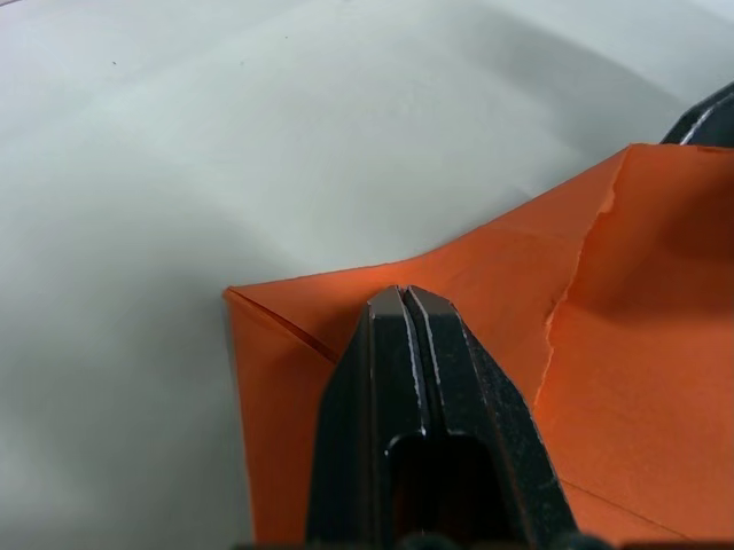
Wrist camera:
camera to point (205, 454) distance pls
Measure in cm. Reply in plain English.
Maybe 8.5 cm.
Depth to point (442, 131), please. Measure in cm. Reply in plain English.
It's roughly 14.5 cm from the lens.
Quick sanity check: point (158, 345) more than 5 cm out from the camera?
Yes
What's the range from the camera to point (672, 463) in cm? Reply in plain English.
Point (672, 463) sits about 9.2 cm away.
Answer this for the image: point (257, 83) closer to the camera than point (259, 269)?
No
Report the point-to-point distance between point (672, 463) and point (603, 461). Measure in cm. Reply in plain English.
They're about 1.5 cm apart.
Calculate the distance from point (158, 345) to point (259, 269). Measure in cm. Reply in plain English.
Somewhere around 2.8 cm.
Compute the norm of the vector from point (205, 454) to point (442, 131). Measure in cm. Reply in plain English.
Around 11.4 cm.
